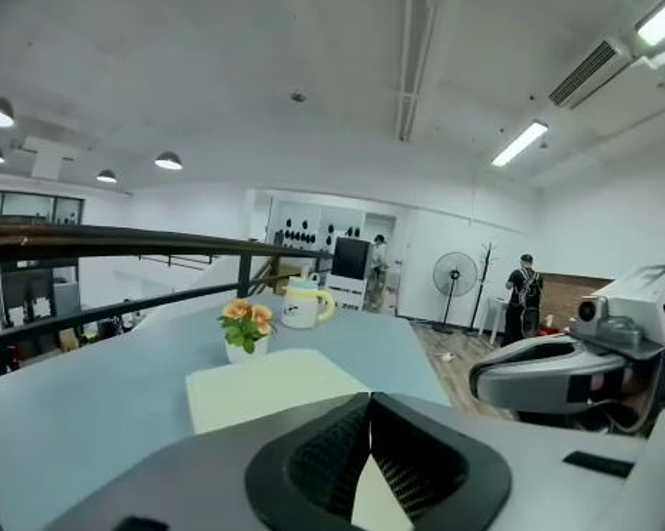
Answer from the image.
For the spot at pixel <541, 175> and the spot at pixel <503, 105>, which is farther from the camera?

The more distant is the spot at pixel <541, 175>.

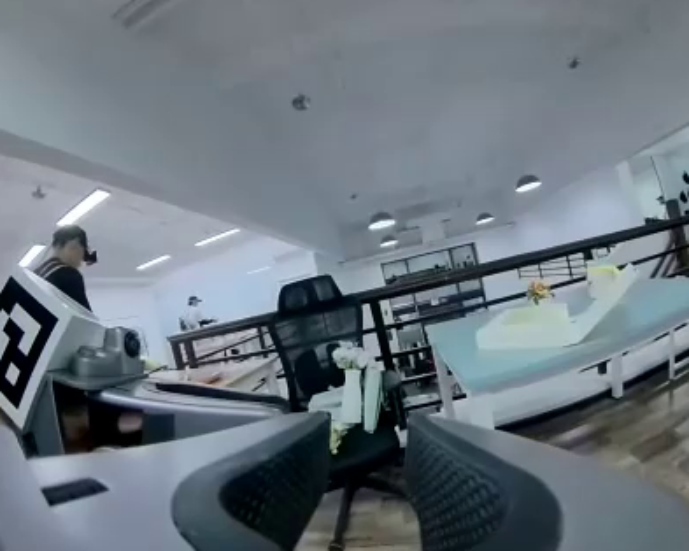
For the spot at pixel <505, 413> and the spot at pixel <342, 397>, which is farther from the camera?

The more distant is the spot at pixel <505, 413>.

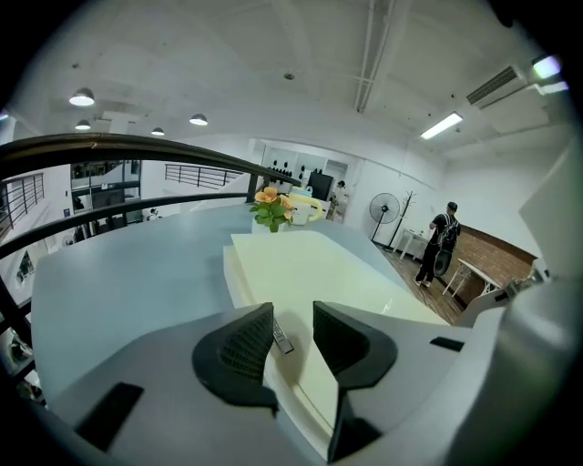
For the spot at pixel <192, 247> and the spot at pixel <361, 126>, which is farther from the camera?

The more distant is the spot at pixel <361, 126>.

